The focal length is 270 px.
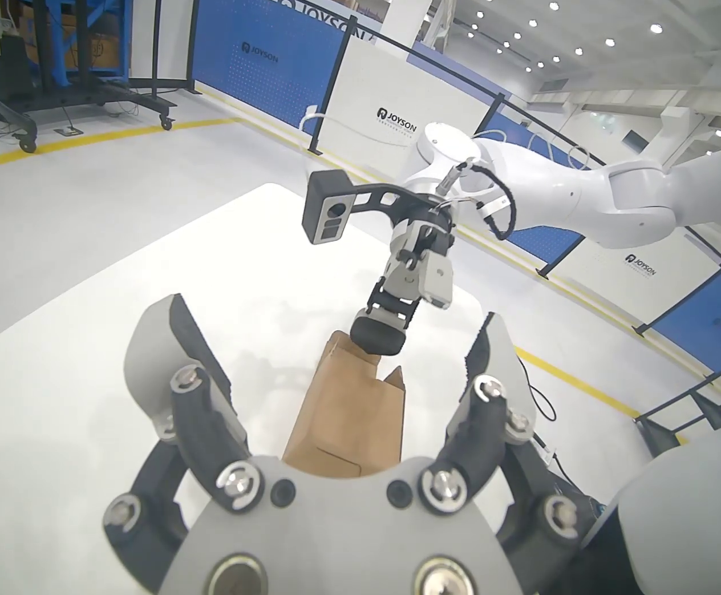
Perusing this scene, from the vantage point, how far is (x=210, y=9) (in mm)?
2369

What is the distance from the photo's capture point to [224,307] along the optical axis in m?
0.341

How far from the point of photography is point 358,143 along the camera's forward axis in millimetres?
2864

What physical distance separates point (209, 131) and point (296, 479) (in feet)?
9.641

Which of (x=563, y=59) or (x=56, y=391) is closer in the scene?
(x=56, y=391)

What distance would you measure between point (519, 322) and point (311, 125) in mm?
2756

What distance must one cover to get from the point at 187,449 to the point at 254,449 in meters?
0.220

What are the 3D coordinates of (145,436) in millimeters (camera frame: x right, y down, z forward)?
(-182, 118, 211)

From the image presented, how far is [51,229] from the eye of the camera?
0.957m

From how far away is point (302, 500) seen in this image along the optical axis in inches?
2.14

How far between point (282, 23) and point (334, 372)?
134.25 inches

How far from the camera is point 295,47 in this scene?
244.6cm

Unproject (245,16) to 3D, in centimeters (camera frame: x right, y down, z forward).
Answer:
(-107.4, -265.9, 236.3)

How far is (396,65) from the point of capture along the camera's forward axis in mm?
2385

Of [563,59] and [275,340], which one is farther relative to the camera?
[563,59]

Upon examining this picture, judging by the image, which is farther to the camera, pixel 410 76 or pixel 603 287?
pixel 603 287

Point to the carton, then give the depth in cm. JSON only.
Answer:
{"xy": [350, 419], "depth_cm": 22.6}

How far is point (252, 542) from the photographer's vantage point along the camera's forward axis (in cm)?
4.7
